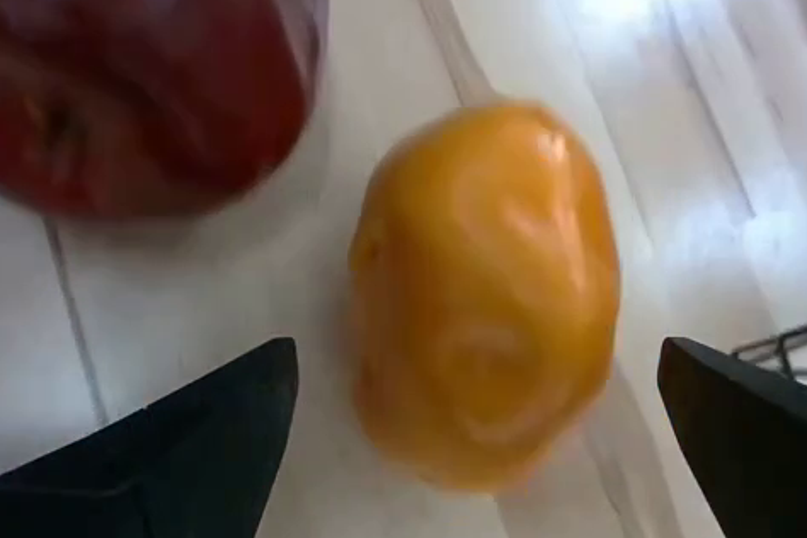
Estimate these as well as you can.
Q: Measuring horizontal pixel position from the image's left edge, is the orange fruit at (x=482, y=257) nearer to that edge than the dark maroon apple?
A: no
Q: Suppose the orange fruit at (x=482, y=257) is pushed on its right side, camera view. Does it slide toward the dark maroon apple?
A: yes
